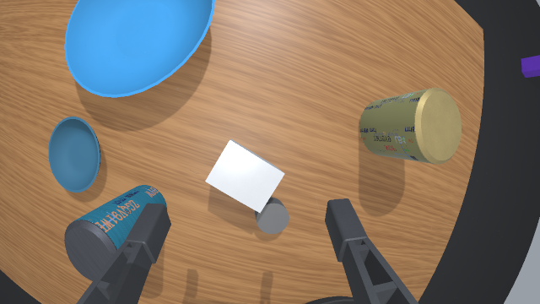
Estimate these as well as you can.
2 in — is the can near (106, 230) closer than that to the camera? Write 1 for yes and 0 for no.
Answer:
0
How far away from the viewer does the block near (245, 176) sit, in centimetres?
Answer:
I'd say 20.5 cm.
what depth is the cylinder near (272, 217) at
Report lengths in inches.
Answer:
About 9.7 in from the camera.
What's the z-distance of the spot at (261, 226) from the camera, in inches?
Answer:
The camera is 9.6 in from the spot at (261, 226).
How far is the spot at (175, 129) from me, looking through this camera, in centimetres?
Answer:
The spot at (175, 129) sits about 24.9 cm away.
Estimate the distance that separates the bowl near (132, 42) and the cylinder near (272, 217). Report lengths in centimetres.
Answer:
approx 26.7 cm
